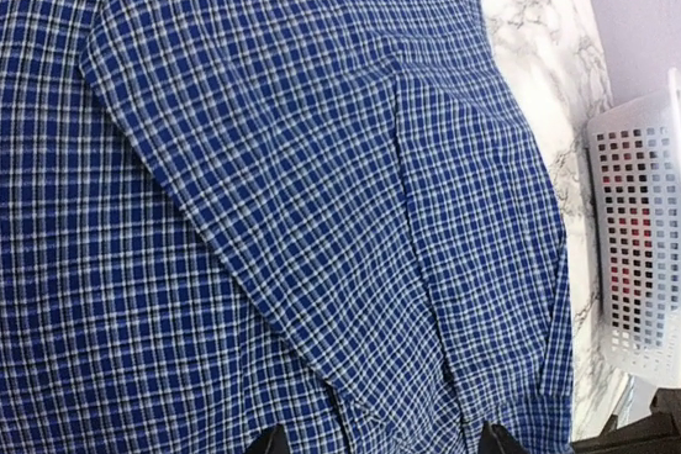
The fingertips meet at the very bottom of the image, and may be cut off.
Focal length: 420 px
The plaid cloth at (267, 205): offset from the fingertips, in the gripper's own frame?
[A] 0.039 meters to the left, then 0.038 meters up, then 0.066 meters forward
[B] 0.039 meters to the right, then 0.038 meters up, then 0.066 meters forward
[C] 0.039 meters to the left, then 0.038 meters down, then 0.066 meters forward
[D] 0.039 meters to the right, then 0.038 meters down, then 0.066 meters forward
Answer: [A]
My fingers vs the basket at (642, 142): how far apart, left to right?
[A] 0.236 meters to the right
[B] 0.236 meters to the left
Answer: [A]
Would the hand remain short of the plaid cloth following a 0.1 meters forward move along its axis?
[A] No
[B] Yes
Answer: [A]
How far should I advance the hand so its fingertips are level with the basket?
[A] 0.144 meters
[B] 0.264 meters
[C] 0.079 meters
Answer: [B]
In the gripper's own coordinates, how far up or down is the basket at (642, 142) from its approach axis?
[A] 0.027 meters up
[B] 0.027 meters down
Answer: [A]
